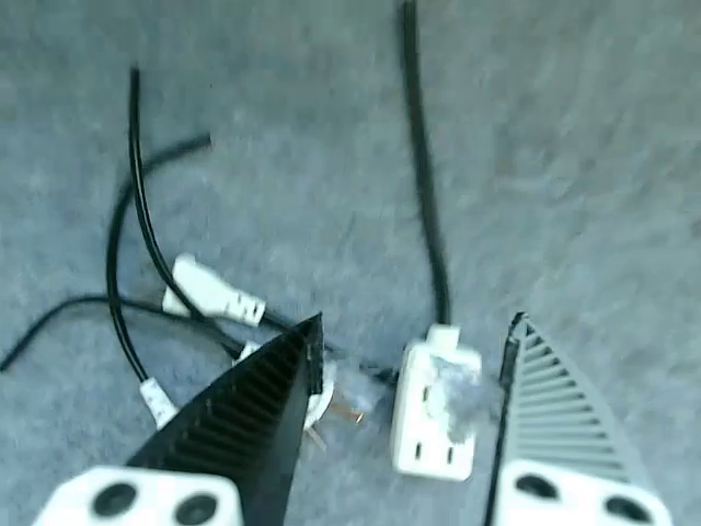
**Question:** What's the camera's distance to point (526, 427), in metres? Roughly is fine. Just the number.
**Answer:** 0.09

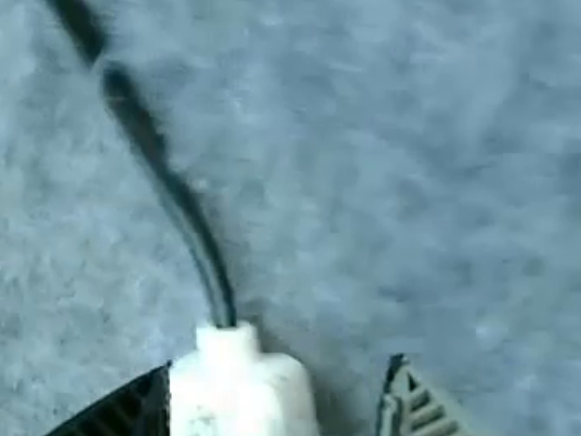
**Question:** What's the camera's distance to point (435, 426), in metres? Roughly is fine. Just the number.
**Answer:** 0.11

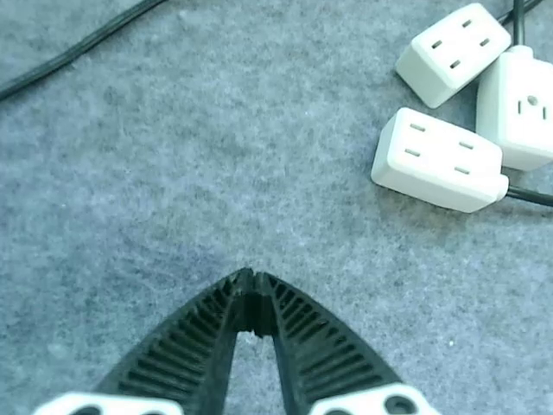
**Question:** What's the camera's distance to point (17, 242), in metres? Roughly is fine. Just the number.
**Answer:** 0.16

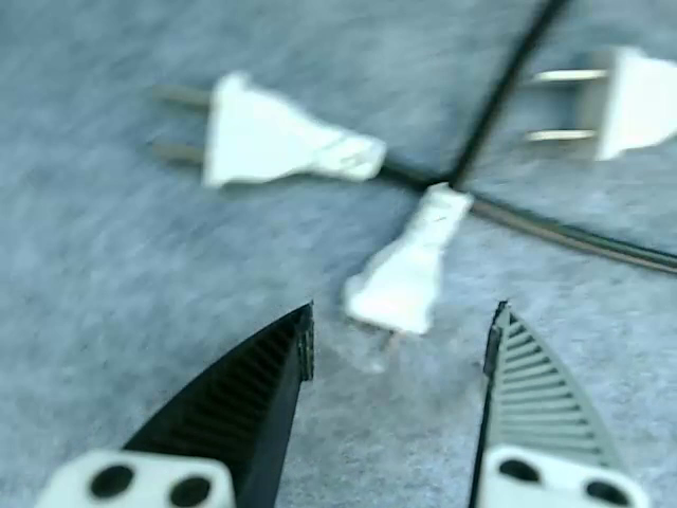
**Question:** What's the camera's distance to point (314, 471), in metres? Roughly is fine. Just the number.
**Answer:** 0.17

